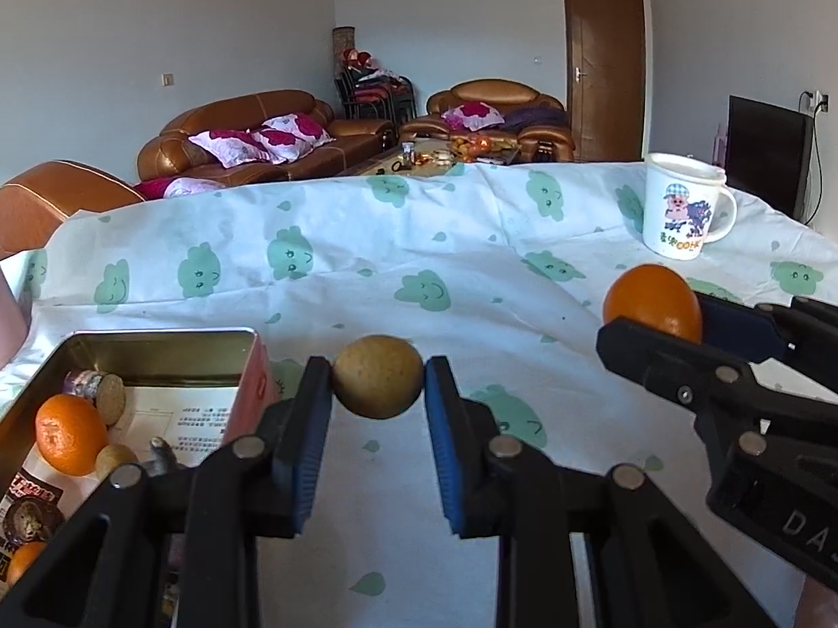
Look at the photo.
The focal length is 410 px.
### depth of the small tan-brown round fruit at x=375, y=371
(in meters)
0.11 meters

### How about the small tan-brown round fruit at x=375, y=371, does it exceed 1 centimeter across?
yes

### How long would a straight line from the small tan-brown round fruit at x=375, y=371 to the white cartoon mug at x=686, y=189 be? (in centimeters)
38 centimeters

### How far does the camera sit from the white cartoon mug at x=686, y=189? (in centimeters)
32 centimeters

